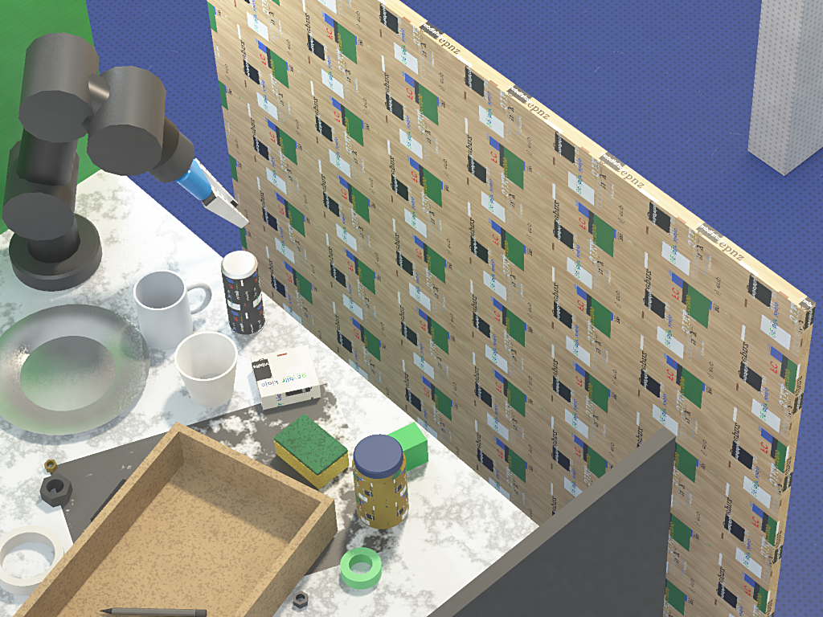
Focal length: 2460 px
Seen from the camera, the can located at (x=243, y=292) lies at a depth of 11 feet.
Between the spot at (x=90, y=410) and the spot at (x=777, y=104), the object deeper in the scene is the spot at (x=777, y=104).
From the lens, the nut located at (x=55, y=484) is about 11 feet away.
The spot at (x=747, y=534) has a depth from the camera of 11 feet.
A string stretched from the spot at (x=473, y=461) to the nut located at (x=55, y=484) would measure 3 feet.
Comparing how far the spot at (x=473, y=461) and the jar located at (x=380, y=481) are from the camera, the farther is the spot at (x=473, y=461).
